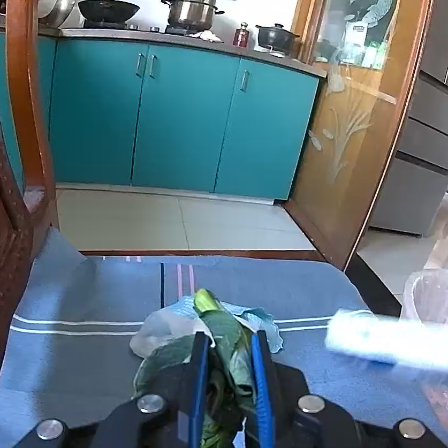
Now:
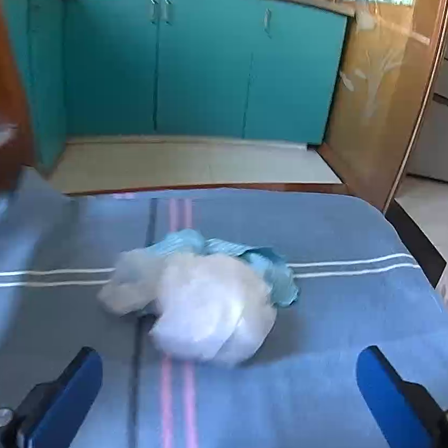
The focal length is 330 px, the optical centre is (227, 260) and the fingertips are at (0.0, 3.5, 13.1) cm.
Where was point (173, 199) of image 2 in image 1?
[178, 265]
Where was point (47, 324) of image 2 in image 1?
[85, 367]
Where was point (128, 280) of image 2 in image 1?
[154, 333]
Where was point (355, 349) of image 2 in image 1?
[329, 385]
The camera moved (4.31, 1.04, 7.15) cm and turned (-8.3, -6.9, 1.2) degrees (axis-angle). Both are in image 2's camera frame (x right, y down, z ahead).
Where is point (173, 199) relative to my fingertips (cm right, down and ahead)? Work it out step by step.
Same point in image 1: (178, 265)
Lens distortion: small
Corrected for the turn = (178, 265) rotated by (8.3, 6.9, -1.2) degrees = (218, 218)
Disparity in x = 218 - 173 = 45 px
Pixels from centre = 218 - 227 = -9 px
Depth = (focal length × move right - pixels from centre × move ahead) / disparity = (330 × 4.31 - (-9) × 7.15) / 45 = (1422.3 - (-64.35)) / 45 = 1486.65 / 45 = 33.0 cm
Right of the camera ≈ -5.6 cm
Down from the camera ≈ -6.3 cm
Offset = (right, down, depth) - fingertips = (-5.6, -6.3, 33.0) - (0.0, 3.5, 13.1) = (-5.6, -9.8, 19.9) cm
Is that point where the fingertips would close? no
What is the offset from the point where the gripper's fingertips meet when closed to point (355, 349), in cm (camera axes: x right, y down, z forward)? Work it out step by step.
Same point in image 1: (329, 385)
Lens distortion: too large to triangulate
Estimated depth ≈ 22.5 cm
Right of the camera ≈ 9.4 cm
Down from the camera ≈ 6.6 cm
Offset = (right, down, depth) - fingertips = (9.4, 6.6, 22.5) - (0.0, 3.5, 13.1) = (9.4, 3.1, 9.4) cm
Is that point where the fingertips would close? no
